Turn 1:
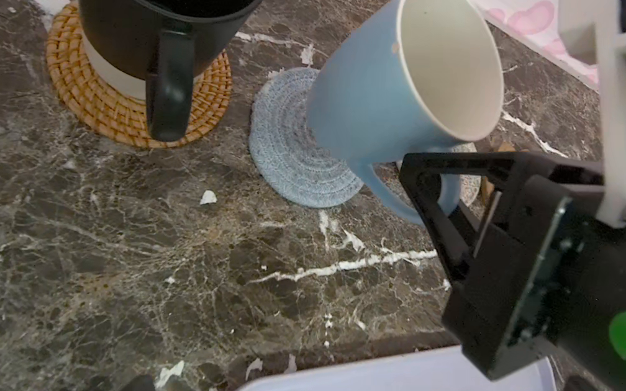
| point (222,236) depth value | 277 mm |
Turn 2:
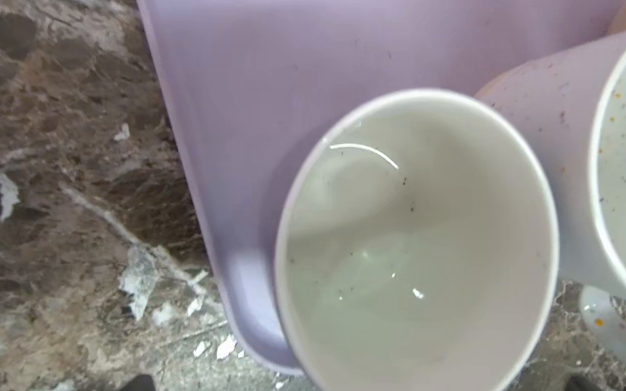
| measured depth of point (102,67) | 175 mm |
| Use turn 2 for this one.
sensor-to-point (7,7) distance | 167 mm |
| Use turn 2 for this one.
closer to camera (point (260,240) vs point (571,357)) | point (260,240) |
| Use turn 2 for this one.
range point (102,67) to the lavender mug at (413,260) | 150 mm |
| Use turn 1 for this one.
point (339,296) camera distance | 304 mm |
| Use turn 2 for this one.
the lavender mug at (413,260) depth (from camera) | 184 mm |
